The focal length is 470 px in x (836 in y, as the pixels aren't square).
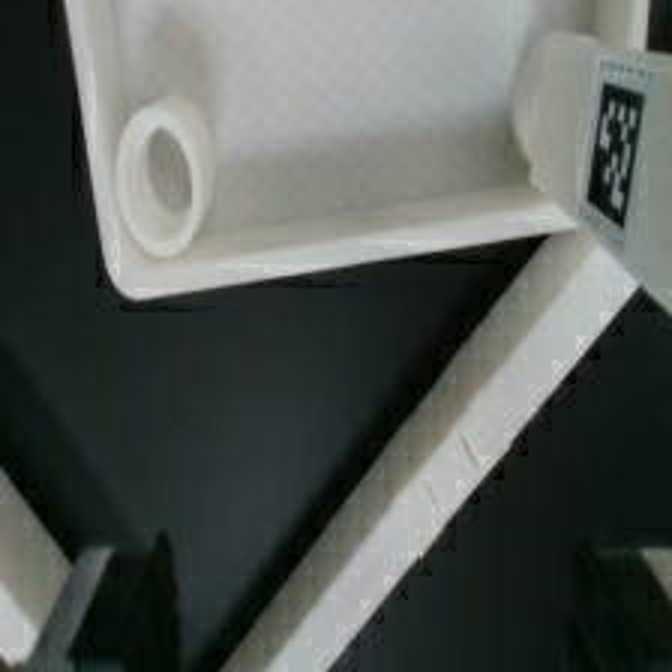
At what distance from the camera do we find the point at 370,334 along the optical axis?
0.232 meters

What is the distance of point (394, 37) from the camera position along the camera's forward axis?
0.660ft

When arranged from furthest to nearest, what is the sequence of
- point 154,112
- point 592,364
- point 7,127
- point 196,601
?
point 196,601 → point 592,364 → point 7,127 → point 154,112

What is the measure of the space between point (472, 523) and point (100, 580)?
212 mm

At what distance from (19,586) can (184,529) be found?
0.252ft

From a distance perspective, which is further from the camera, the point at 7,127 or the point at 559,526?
the point at 559,526

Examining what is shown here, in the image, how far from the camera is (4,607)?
0.740 feet

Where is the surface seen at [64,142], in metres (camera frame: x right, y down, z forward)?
(-0.122, -0.047, 0.211)

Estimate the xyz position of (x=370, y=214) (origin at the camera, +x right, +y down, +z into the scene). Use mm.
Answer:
(13, -29, 212)

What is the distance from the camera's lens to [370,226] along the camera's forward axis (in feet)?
0.654

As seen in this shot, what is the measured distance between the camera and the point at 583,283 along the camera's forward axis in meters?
0.196

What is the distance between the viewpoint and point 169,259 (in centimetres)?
19.3

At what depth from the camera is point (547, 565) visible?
261 mm

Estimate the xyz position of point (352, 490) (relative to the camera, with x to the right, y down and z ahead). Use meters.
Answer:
(0.006, 0.047, 0.248)

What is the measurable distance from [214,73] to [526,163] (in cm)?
13.9

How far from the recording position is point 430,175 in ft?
0.699

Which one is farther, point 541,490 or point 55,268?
point 541,490

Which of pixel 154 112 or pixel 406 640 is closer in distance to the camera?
pixel 154 112

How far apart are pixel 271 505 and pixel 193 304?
72 mm

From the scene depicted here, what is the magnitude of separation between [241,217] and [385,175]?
66 mm

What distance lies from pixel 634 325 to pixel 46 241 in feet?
0.923

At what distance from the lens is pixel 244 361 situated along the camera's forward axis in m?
0.233

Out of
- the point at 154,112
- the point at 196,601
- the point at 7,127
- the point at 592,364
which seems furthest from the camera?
the point at 196,601
